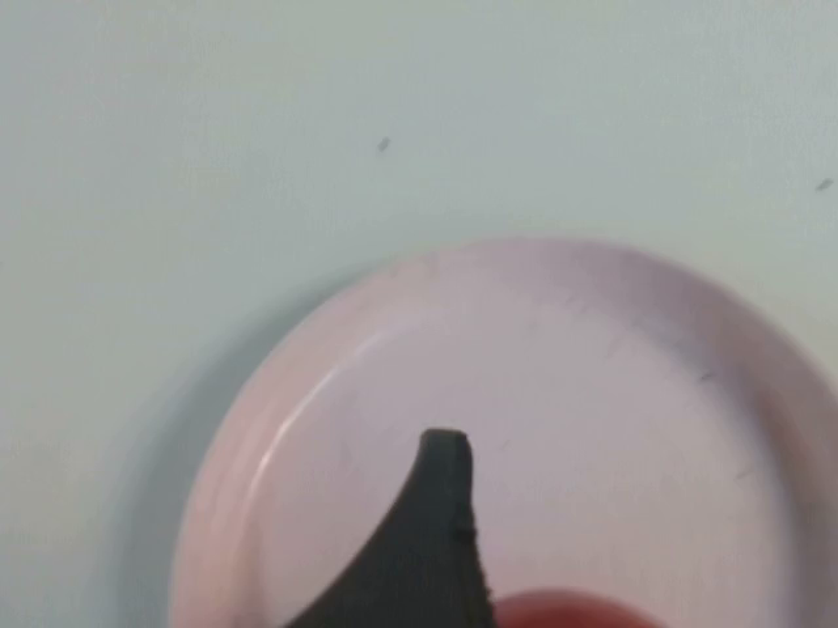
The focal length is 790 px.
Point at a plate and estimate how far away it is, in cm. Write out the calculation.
Location: (589, 394)
Endpoints: (503, 240), (503, 597)
Size in the image = 597 - 240 = 357 px
True size ≈ 11.2 cm
Depth = focal length * true size / size in the image = 790 * 11.2 / 357 = 24.8 cm
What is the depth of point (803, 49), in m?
0.31
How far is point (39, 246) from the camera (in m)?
0.29
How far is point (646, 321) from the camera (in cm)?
25.6
